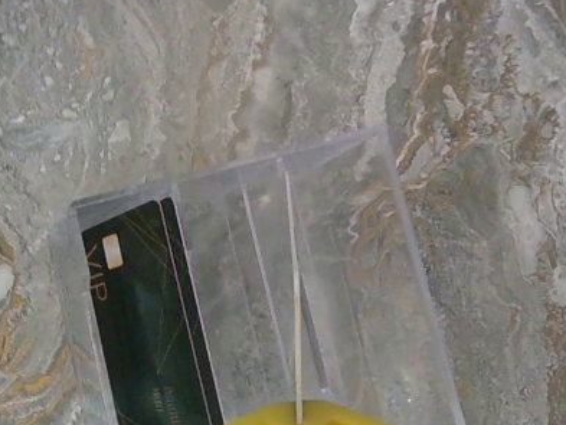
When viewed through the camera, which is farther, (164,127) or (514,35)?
(514,35)

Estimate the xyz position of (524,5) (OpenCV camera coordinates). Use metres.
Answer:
(0.114, -0.098, 0.261)

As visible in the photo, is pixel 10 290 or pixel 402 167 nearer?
pixel 10 290

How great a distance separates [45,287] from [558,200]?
0.715 feet

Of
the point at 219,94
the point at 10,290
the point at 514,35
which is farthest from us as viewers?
the point at 514,35

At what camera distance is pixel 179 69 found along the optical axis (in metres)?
0.234

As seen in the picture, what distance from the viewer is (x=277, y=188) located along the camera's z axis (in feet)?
0.760

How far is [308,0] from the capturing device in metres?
0.247

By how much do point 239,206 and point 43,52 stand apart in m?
0.100

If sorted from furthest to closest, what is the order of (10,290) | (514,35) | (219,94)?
(514,35)
(219,94)
(10,290)

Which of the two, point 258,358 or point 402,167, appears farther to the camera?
point 402,167

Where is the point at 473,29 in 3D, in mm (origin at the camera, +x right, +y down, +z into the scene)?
(87, -84, 256)

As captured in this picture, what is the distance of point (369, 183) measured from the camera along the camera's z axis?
0.237 m

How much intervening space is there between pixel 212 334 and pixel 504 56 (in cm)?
17.9

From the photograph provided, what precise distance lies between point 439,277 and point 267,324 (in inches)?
2.96

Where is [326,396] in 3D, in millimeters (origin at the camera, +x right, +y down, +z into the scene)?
(17, 73, 221)

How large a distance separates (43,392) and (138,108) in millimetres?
115

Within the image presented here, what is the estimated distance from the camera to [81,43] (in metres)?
0.230

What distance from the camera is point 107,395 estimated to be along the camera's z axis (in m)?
0.211

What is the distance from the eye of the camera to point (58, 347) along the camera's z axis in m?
0.211

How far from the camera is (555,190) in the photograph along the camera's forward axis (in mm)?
248

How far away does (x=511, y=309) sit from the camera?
0.777ft

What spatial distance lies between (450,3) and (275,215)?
12.8cm
